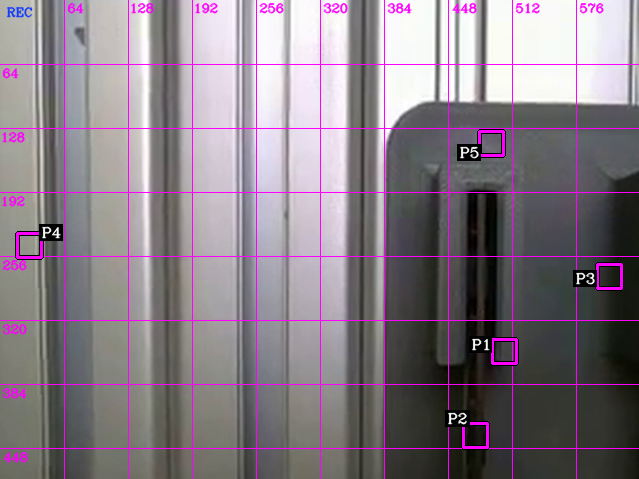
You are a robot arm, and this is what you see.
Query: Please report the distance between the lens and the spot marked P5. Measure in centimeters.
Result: around 17.0 centimeters
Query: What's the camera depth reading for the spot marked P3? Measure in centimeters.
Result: around 16.6 centimeters
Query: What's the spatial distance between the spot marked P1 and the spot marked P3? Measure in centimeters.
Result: around 3.2 centimeters
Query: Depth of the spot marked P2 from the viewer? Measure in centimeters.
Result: around 15.5 centimeters
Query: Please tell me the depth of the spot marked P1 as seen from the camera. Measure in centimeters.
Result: around 15.0 centimeters
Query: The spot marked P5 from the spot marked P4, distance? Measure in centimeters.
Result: around 9.4 centimeters
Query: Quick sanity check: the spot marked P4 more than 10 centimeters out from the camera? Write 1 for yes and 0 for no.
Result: 1
